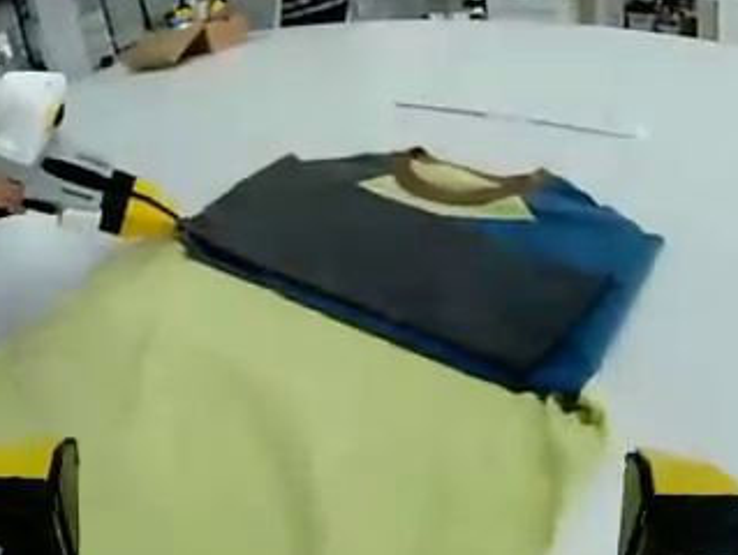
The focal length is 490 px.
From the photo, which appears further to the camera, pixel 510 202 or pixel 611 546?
pixel 510 202

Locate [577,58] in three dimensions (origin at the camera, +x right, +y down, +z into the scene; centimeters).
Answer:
(32.5, -32.4, 64.9)

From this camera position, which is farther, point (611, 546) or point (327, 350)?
point (327, 350)

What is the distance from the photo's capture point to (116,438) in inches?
8.53

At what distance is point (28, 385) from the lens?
0.260 m

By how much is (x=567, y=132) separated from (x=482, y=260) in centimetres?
23.1

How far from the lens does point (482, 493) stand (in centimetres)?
18.1

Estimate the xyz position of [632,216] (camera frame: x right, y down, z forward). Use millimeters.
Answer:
(191, -39, 317)

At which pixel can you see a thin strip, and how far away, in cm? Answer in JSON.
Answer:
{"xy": [519, 116], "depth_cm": 48.9}

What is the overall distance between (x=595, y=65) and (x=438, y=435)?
24.49 inches

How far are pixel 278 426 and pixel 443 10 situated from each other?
122.31 inches

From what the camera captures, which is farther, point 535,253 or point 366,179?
point 366,179

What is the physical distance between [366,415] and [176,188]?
1.172 ft

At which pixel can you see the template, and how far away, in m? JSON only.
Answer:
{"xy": [392, 260], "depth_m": 0.313}

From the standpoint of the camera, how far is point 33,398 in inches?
9.86

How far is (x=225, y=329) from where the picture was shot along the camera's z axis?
288 mm

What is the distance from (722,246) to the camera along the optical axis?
0.271 m

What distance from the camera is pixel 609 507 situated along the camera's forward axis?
0.162 meters

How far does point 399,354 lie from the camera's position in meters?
0.256
